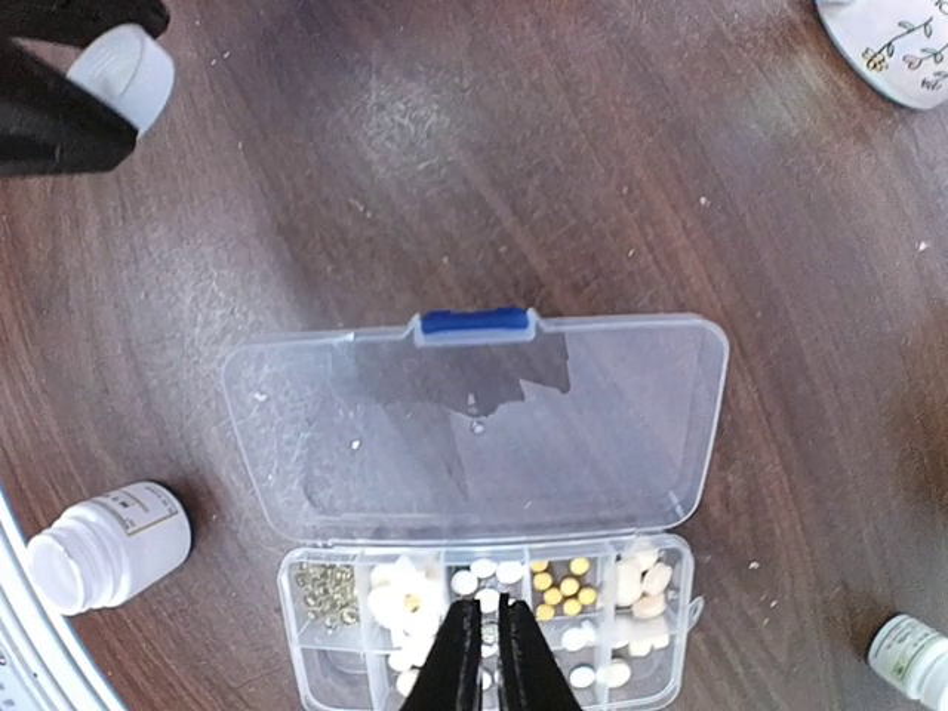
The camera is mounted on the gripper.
To get the white bottle near (116,541) over to the tiny pale pill near (656,578), would it have to go right or left in the image?
A. right
B. left
A. right
When the stray pill near (462,581) is moved to the white bottle near (116,541), does it go right or left in the photo?
A. left
B. right
A. left
